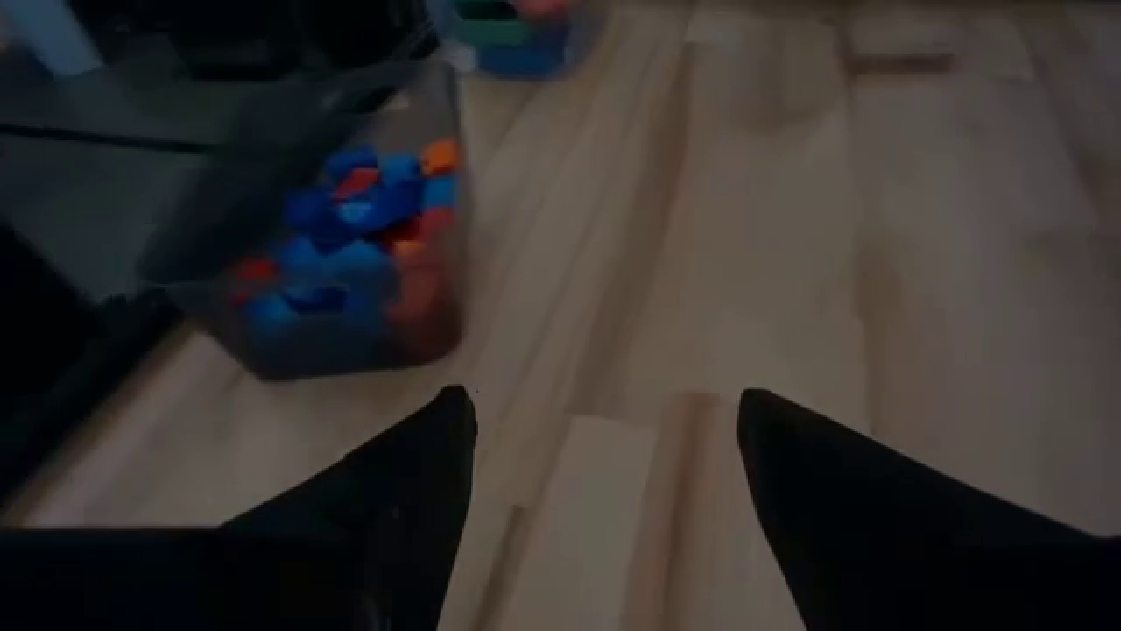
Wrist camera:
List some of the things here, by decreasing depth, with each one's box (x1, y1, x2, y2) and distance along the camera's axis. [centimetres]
clear plastic bin: [426, 0, 604, 79]; 49.0 cm
blue plastic block: [324, 145, 378, 186]; 38.2 cm
orange plastic block: [422, 138, 459, 177]; 37.6 cm
blue plastic block: [380, 154, 424, 188]; 36.5 cm
orange plastic block: [335, 167, 380, 200]; 36.2 cm
blue plastic block: [284, 186, 331, 231]; 36.1 cm
blue plastic block: [377, 179, 424, 230]; 34.8 cm
blue plastic block: [422, 175, 457, 209]; 34.6 cm
blue plastic block: [336, 195, 375, 231]; 34.4 cm
blue plastic block: [303, 212, 359, 254]; 33.8 cm
clear plastic bin: [140, 61, 471, 380]; 32.3 cm
blue plastic block: [322, 240, 392, 275]; 31.1 cm
orange plastic block: [384, 268, 447, 323]; 28.9 cm
blue plastic block: [343, 287, 389, 335]; 27.9 cm
blue plastic block: [282, 286, 349, 314]; 27.4 cm
blue plastic block: [243, 293, 298, 335]; 27.4 cm

